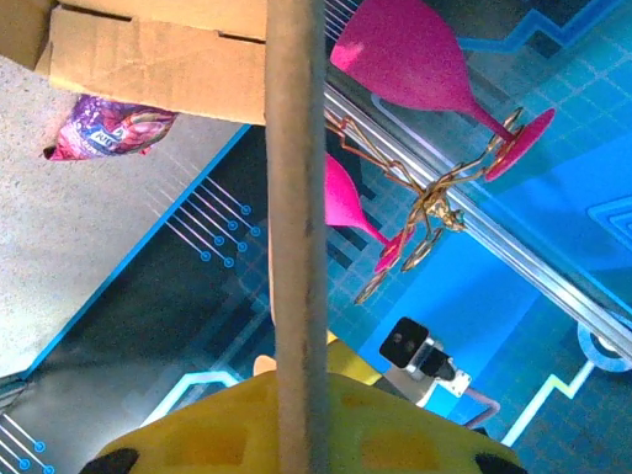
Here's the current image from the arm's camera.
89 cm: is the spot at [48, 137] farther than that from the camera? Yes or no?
no
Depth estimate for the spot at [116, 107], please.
38.9 cm
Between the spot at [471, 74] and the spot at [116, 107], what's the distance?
40.8 cm
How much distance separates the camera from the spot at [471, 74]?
57.5 cm
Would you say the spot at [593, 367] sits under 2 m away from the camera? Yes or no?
yes
